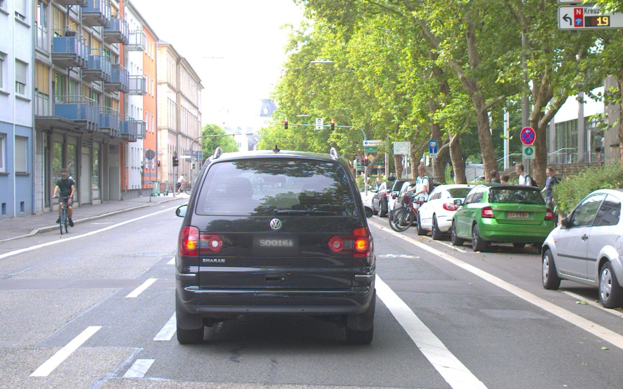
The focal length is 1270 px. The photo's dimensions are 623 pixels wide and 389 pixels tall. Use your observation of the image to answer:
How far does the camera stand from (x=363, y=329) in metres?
10.6

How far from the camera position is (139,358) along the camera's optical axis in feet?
34.7

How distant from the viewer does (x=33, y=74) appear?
4713cm

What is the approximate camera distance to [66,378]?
948cm

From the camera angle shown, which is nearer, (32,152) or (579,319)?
(579,319)

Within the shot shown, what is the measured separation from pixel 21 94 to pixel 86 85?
50.7 feet

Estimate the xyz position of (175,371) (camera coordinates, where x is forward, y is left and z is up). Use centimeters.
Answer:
(978, 104, -135)

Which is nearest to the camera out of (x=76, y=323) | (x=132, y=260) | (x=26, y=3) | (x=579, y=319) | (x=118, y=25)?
(x=76, y=323)

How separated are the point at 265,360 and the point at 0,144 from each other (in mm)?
33559

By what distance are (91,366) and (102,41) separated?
56725mm

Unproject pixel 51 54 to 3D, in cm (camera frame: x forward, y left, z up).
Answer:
(5098, 1045, 557)

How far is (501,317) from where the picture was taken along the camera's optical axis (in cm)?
1395

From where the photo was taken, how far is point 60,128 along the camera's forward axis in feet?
174

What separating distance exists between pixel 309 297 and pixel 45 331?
3.12 m

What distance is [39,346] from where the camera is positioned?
36.2 feet

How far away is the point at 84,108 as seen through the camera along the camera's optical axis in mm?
53478

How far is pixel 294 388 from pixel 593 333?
15.4ft

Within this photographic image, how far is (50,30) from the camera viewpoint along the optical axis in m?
50.9

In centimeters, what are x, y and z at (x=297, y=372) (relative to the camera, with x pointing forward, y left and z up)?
(988, 10, -138)

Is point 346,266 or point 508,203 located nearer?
point 346,266

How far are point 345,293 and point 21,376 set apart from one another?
2.66m

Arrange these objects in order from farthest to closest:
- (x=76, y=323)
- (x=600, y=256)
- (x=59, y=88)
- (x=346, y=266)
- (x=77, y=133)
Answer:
(x=77, y=133)
(x=59, y=88)
(x=600, y=256)
(x=76, y=323)
(x=346, y=266)

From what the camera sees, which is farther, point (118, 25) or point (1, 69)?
point (118, 25)
